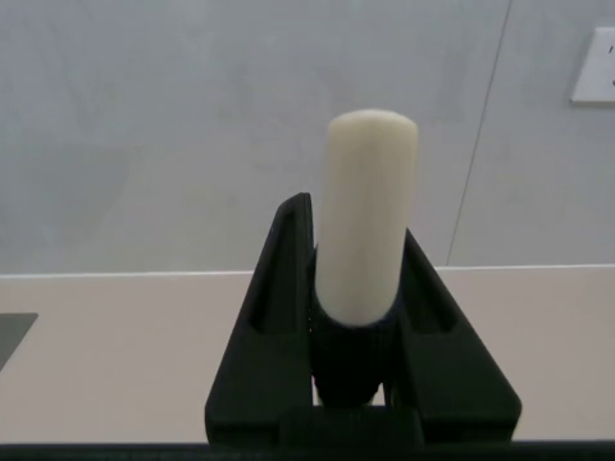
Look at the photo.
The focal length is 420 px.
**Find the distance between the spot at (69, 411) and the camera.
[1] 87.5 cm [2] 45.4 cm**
[2]

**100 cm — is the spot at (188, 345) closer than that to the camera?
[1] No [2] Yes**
[2]

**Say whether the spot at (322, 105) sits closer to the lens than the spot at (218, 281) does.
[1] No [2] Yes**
[2]

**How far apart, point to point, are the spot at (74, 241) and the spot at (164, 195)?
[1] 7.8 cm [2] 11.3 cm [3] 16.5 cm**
[3]

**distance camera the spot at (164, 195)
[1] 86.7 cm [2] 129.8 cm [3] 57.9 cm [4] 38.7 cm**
[3]

